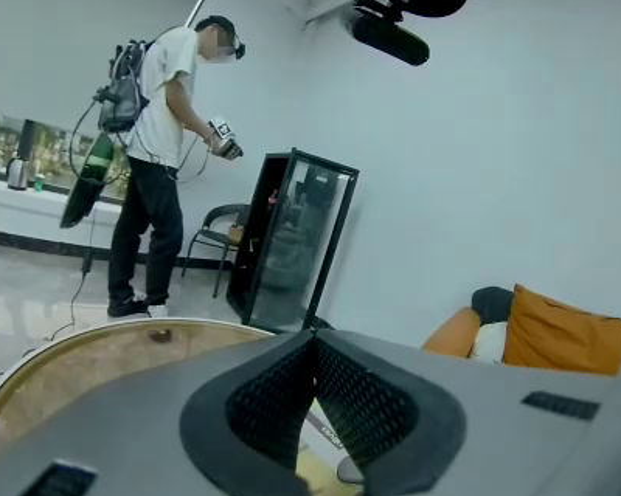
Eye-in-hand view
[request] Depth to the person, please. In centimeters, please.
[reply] 85.3cm.
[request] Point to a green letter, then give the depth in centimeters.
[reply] Not in frame.
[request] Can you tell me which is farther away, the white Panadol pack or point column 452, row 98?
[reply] Not found.
